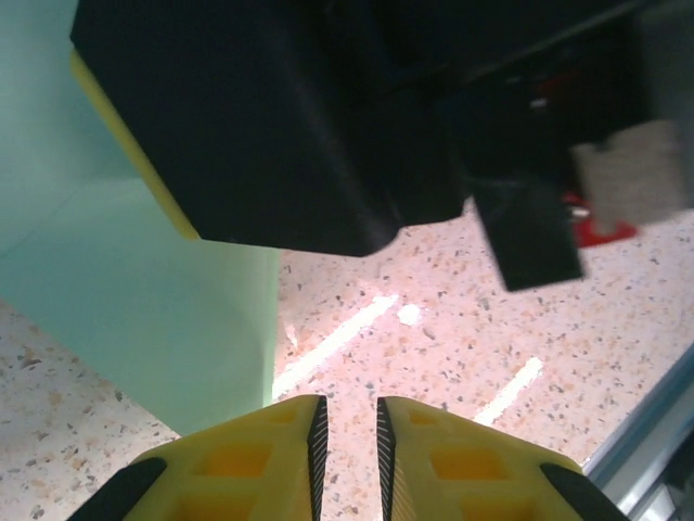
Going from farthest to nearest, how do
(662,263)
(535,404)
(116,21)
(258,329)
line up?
1. (662,263)
2. (535,404)
3. (258,329)
4. (116,21)

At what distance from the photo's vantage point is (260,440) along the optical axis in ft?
0.225

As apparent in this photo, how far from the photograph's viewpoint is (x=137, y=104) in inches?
2.56

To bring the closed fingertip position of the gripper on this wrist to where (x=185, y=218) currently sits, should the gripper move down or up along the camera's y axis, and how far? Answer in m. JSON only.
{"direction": "up", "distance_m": 0.042}

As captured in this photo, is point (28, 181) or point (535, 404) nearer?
point (28, 181)

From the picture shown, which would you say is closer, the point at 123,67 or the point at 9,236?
the point at 123,67

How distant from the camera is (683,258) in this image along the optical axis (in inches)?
8.25

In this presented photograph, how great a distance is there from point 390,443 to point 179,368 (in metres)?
0.072

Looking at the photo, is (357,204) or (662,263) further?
(662,263)

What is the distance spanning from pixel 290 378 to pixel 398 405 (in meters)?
0.058

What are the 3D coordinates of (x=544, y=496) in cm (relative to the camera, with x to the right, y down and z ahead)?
(2.5, 3.0, 5.4)

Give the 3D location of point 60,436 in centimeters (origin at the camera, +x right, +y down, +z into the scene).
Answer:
(-7.4, 4.6, 10.8)

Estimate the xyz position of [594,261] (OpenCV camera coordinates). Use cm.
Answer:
(10.8, 0.0, 18.3)

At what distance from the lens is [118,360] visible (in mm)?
111

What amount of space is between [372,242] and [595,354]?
0.173 meters

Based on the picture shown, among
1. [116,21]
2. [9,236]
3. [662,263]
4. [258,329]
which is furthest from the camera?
[662,263]

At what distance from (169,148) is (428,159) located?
0.041 meters

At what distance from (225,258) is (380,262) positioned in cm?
5.0

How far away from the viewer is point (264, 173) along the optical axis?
6.3 centimetres

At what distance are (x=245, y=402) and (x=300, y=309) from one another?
3.2 cm

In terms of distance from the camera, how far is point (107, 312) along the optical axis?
10.9 cm

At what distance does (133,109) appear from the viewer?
66 millimetres

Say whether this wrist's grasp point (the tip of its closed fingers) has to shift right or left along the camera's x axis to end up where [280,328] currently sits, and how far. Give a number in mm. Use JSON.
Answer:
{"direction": "left", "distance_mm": 22}

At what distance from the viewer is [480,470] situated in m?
0.068

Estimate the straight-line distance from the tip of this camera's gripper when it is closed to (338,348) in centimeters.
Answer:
4.5

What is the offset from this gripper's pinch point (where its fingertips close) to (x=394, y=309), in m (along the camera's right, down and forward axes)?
(0.015, -0.017, 0.051)

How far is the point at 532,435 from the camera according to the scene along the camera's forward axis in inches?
7.03
